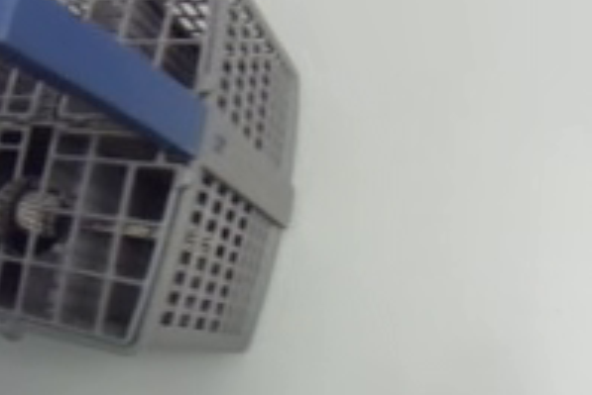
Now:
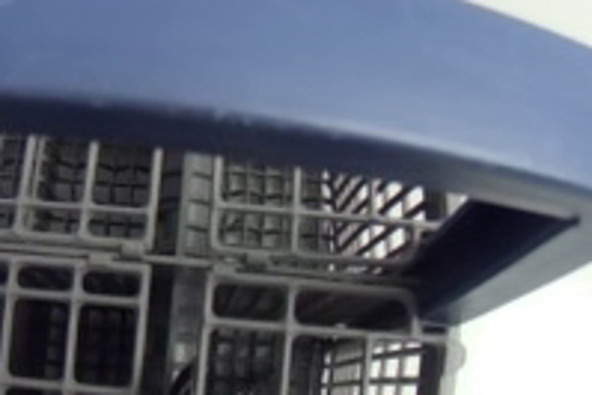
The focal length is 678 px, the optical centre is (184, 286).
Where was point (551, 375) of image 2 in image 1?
[491, 265]
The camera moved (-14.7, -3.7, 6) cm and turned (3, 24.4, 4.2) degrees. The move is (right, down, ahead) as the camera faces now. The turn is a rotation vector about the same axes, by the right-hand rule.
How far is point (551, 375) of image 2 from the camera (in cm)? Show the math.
Match in image 1: (491, 265)
Lens distortion: too large to triangulate
Depth ≈ 25.6 cm
